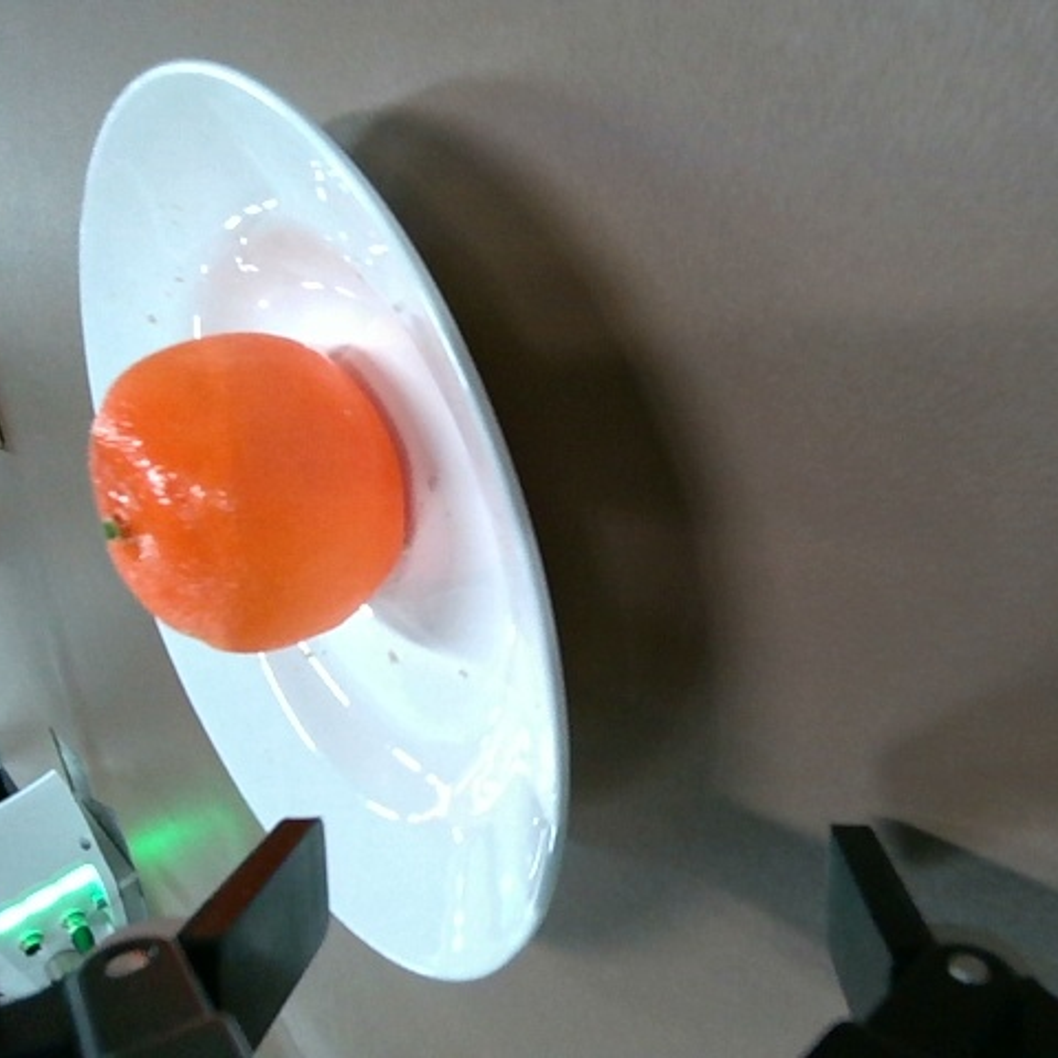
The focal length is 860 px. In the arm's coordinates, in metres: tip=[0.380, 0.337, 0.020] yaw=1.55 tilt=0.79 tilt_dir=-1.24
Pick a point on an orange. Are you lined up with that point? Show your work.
Orange: pixel (245, 461)
Going straight down, the gripper lands at: (584, 842)
Gap right in the picture: about -0.082 m
Gap up in the picture: about 0.064 m
Picture right, in the arm's axes = (cos(yaw), sin(yaw)) = (cos(1.55), sin(1.55)) = (0.021, 1.000)
Picture up, in the arm's axes = (-sin(yaw), cos(yaw)) = (-1.000, 0.021)
Move = gap right * picture right + gap up * picture up = -0.082 * (0.021, 1.000) + 0.064 * (-1.000, 0.021) = (-0.066, -0.081) m
New position = tip + move = (0.380, 0.337) + (-0.066, -0.081) = (0.314, 0.256) m
Distance to move = sqrt((-0.066)^2 + (-0.081)^2) = 0.104 m
Lined up (within 0.02 m)? 0.104 >= 0.02, so no
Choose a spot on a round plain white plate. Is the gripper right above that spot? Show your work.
Round plain white plate: pixel (406, 726)
Going straight down, the gripper lands at: (584, 842)
Gap right in the picture: about -0.096 m
Gap up in the picture: about -0.027 m, ignoring height (the point only appears above the landing spot because of the viewpoint)
Picture right, in the arm's axes = (cos(yaw), sin(yaw)) = (cos(1.55), sin(1.55)) = (0.021, 1.000)
Picture up, in the arm's axes = (-sin(yaw), cos(yaw)) = (-1.000, 0.021)
Move = gap right * picture right + gap up * picture up = -0.096 * (0.021, 1.000) + (-0.027) * (-1.000, 0.021) = (0.025, -0.097) m
New position = tip + move = (0.380, 0.337) + (0.025, -0.097) = (0.405, 0.240) m
Distance to move = sqrt(0.025^2 + (-0.097)^2) = 0.100 m
Lined up (within 0.02 m)? 0.100 >= 0.02, so no
